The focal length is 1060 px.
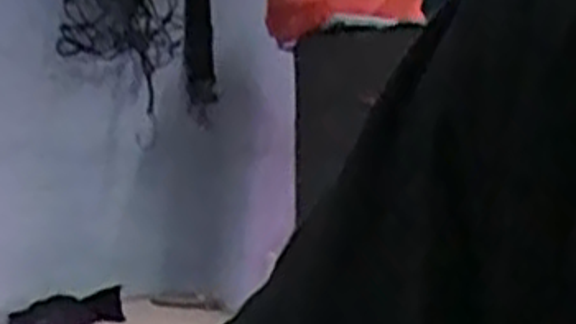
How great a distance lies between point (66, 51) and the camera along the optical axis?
1.497 meters

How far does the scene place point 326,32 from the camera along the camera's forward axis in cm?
159.6

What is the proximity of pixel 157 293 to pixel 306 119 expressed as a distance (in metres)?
0.365

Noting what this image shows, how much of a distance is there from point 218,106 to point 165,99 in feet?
0.386

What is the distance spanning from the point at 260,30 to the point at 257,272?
1.284 feet

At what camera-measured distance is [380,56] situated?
1.590m

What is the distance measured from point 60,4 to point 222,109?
1.109ft

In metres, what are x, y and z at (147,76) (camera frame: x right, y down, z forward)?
(-0.212, -0.129, 1.603)

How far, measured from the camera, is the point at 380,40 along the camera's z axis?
1.591 metres

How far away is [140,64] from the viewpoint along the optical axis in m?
1.586

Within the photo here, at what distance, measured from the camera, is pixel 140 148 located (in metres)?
1.619

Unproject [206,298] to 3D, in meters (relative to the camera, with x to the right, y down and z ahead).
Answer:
(-0.132, 0.221, 1.711)

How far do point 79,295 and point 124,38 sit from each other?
1.323 feet

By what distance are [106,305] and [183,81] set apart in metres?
0.369

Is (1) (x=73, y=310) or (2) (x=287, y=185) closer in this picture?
(1) (x=73, y=310)

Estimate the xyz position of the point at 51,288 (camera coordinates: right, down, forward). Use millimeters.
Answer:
(-372, 199, 1665)

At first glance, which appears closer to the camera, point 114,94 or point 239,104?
point 114,94

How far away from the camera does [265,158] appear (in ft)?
5.789

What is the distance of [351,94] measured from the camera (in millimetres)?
1581

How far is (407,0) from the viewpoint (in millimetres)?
1619

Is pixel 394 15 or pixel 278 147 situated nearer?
pixel 394 15
